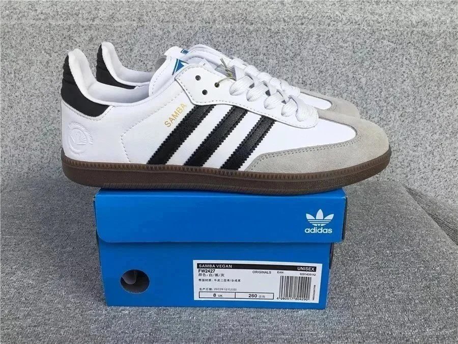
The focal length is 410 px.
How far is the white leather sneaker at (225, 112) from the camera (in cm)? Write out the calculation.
Edges: (60, 120), (384, 131)
Real size across the line of sight ≈ 27.5 cm
Size in the image = sqrt((384 - 60)^2 + (131 - 120)^2) = 324 px
Depth = focal length * real size / size in the image = 410 * 27.5 / 324 = 34.8 cm
